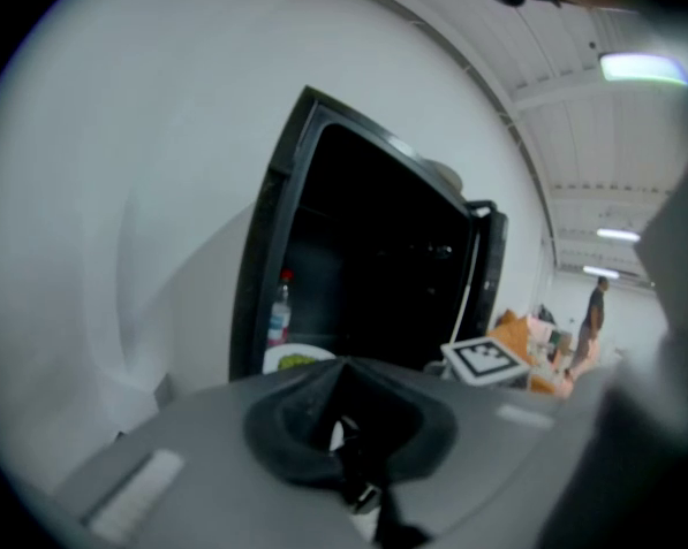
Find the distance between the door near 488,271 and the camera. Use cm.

It's roughly 26.4 centimeters from the lens.

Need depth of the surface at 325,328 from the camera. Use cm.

Around 52.8 centimeters.

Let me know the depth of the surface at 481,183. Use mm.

878 millimeters from the camera.

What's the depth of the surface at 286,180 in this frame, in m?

0.139 meters, roughly.

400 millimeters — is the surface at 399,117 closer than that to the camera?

no

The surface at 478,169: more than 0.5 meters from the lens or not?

yes

